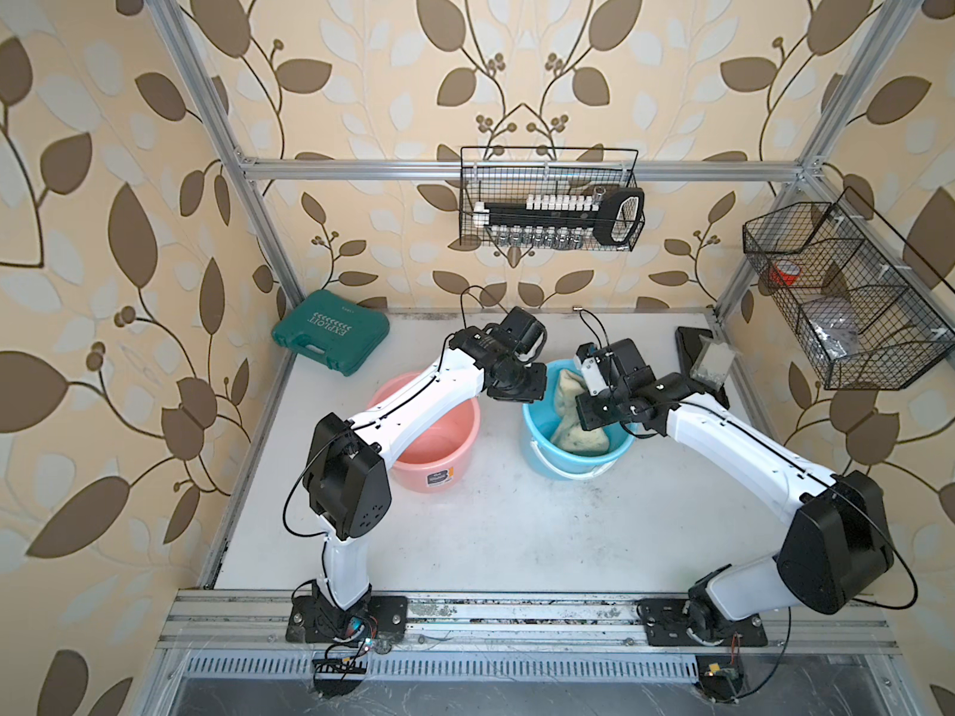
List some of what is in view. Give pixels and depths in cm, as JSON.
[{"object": "black socket set holder", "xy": [608, 216], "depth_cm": 84.8}, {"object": "silver foil bag", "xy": [833, 320], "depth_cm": 74.5}, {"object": "green plastic tool case", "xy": [342, 332], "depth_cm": 110.9}]
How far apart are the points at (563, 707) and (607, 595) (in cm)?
18.3
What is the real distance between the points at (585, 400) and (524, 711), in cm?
49.4
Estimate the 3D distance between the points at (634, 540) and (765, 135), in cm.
85.4
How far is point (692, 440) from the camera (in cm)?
56.0
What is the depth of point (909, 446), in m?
0.719
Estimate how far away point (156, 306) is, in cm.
71.7
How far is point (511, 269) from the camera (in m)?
1.161
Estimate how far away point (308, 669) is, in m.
0.714
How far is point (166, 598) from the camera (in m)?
0.761
